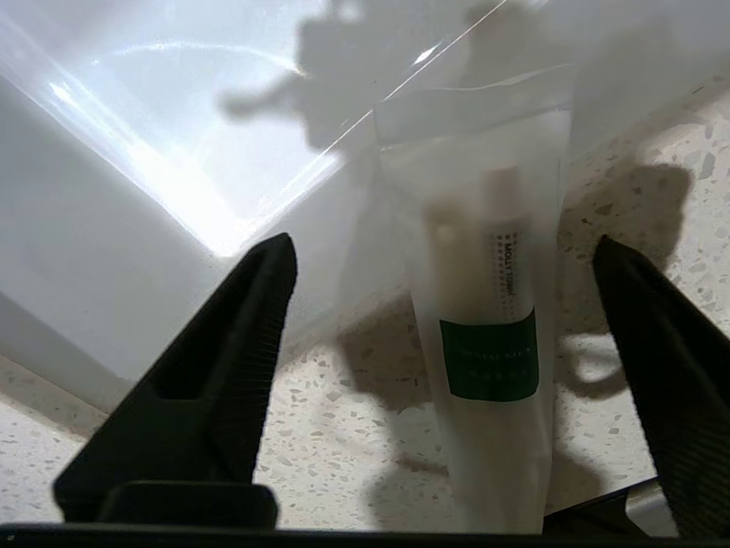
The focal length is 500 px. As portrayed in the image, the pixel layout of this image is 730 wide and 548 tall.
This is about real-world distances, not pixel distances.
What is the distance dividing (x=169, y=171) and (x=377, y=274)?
12.4 cm

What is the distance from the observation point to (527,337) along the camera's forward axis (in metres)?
0.13

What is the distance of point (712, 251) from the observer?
119mm

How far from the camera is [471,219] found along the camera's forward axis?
0.12m

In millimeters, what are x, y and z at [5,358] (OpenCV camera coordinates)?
(-113, 27, 164)

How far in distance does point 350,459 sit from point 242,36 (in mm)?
160

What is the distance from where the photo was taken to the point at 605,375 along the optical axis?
0.15m

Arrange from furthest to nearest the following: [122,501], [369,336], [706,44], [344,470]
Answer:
[344,470] → [369,336] → [706,44] → [122,501]

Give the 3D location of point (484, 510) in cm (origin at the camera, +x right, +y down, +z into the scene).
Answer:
(4.2, 8.3, 16.9)

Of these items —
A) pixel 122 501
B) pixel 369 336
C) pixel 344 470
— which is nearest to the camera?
pixel 122 501

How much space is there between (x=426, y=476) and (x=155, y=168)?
0.541ft

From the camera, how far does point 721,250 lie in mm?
119

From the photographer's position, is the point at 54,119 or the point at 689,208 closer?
the point at 689,208

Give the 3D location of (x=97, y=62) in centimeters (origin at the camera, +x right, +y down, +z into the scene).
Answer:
(-10.3, -8.2, 20.0)

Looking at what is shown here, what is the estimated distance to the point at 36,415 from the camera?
0.18 m

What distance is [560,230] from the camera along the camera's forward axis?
0.393 feet

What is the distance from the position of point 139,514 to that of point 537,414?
11.5cm

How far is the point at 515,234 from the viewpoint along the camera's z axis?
11.4cm

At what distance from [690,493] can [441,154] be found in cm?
8.5

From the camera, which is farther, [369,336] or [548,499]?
[548,499]

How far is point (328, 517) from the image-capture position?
21.0 cm

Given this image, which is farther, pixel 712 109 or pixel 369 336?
pixel 369 336

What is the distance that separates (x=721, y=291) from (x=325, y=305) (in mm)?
110
